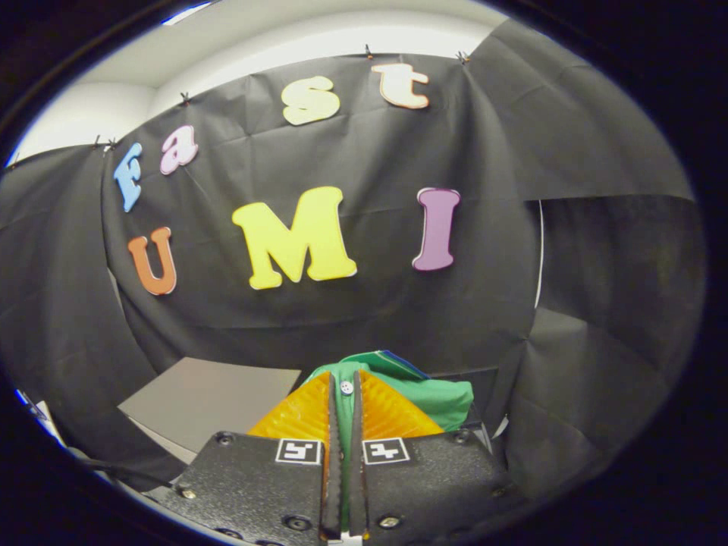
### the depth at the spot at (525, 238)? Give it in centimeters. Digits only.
41.5

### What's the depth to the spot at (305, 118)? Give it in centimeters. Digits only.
38.6

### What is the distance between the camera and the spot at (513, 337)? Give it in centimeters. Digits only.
44.7

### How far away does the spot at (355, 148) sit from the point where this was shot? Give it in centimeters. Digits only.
40.1

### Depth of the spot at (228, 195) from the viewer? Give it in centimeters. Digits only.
42.2

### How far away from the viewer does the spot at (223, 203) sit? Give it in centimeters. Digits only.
42.5

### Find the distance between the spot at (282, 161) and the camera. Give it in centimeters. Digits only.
41.0

